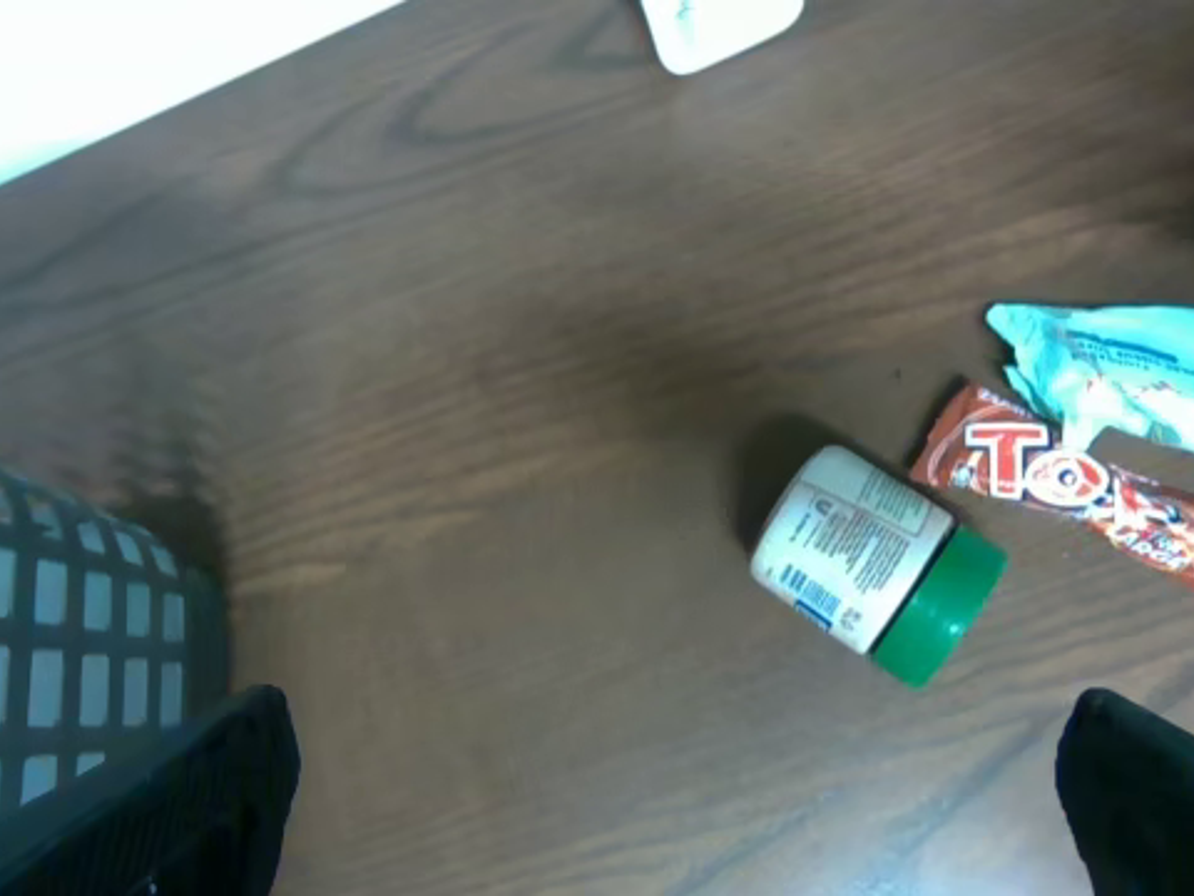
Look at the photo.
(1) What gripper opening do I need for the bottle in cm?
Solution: 8.3
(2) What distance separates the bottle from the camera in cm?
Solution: 29.7
